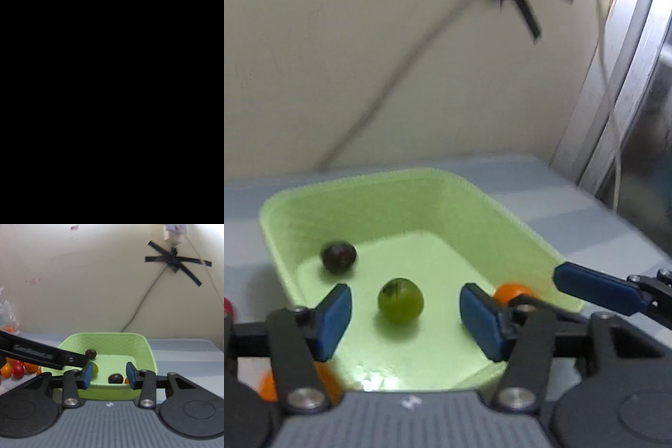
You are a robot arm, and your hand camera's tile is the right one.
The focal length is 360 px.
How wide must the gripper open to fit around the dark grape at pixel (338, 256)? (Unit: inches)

Maybe 1.0 inches.

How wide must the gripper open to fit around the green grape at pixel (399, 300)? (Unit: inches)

Maybe 1.2 inches.

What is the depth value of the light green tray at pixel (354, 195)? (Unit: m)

0.263 metres.

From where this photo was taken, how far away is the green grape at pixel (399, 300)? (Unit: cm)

Maybe 21.6 centimetres.

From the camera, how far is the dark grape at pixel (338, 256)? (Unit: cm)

Depth: 24.2 centimetres.

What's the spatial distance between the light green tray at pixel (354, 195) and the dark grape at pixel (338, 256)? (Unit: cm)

Estimated: 4.8 centimetres.

